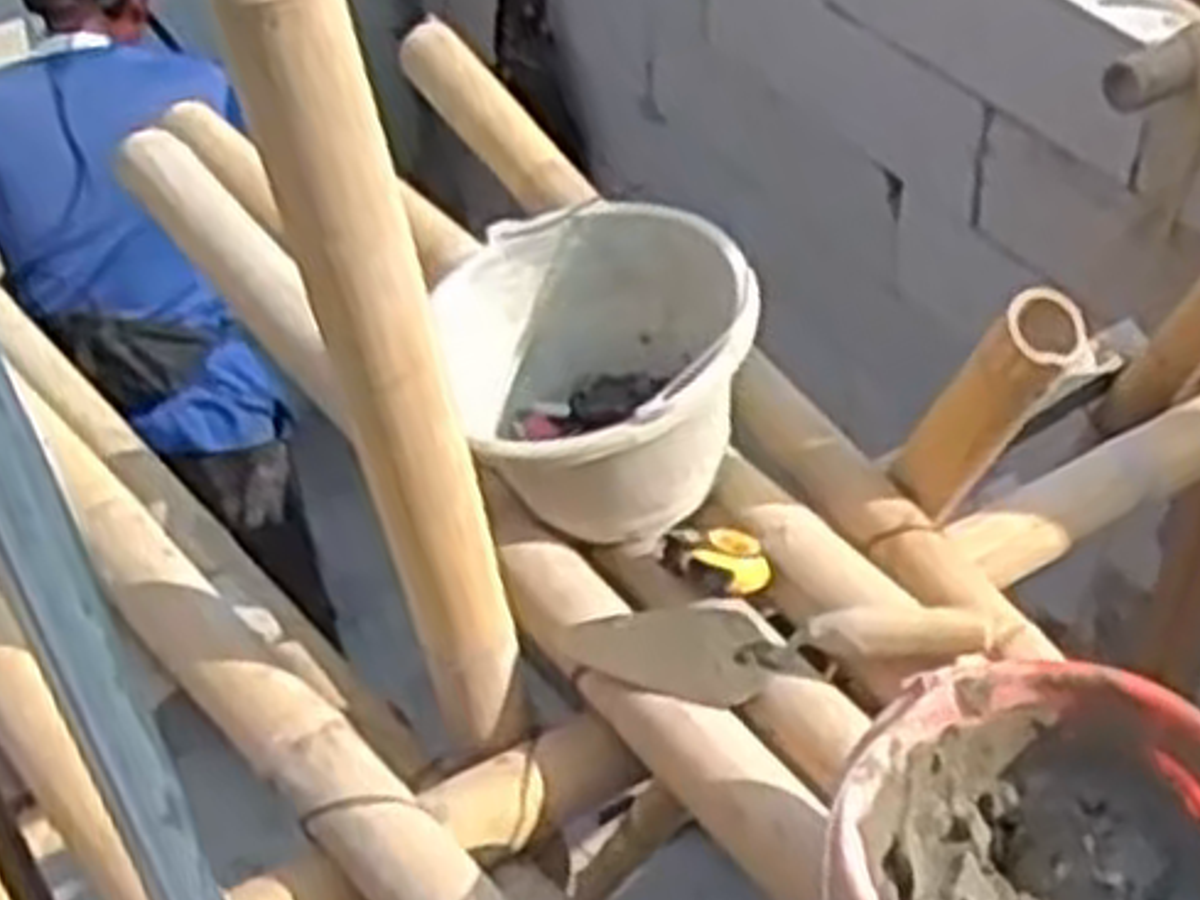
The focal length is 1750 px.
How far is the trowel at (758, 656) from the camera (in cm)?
121.1
